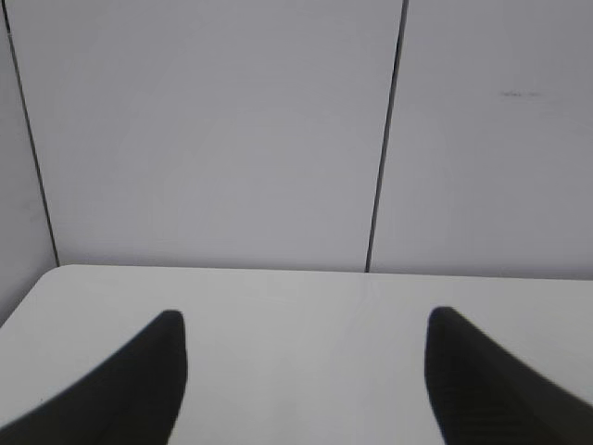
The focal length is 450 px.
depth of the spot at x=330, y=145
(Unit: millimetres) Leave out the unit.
498
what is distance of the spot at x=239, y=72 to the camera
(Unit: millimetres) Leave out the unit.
460
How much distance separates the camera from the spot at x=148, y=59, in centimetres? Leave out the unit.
45.5
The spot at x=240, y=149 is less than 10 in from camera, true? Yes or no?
no
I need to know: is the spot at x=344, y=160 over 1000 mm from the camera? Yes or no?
no
